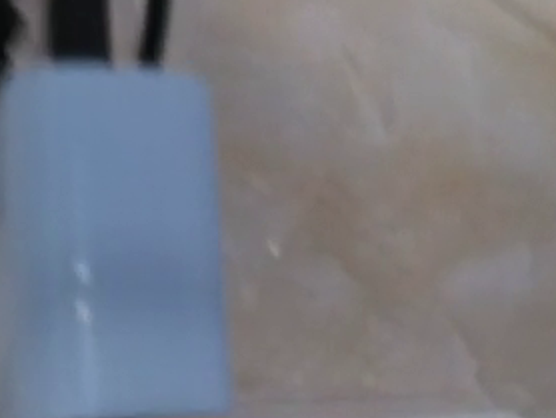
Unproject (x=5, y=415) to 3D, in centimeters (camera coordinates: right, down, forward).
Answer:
(-3.3, 2.5, 11.9)

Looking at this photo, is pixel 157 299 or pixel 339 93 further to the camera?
pixel 339 93

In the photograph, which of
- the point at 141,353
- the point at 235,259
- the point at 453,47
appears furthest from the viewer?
the point at 453,47

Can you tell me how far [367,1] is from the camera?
21.3 cm

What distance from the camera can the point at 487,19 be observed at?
0.23m

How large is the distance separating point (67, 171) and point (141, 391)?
0.03m

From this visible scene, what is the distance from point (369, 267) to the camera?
207 mm

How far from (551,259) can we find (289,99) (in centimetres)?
7.1

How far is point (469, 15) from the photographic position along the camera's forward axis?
8.77 inches

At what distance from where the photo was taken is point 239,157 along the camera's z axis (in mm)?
198

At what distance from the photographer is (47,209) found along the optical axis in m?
0.12

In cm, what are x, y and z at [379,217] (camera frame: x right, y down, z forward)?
(2.1, 0.2, 20.9)

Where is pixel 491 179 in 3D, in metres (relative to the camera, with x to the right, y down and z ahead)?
(0.046, -0.006, 0.221)

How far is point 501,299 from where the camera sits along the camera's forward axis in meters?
0.22

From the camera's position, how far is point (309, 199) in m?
0.20

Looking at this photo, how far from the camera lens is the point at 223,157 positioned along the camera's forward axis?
197 millimetres

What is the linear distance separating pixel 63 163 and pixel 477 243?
0.12 metres

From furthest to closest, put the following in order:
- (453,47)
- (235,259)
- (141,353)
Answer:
(453,47) → (235,259) → (141,353)

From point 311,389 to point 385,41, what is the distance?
74 mm

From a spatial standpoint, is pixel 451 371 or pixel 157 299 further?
pixel 451 371

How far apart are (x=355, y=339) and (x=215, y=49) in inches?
2.52

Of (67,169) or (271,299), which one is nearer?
(67,169)

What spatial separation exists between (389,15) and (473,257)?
0.05 meters
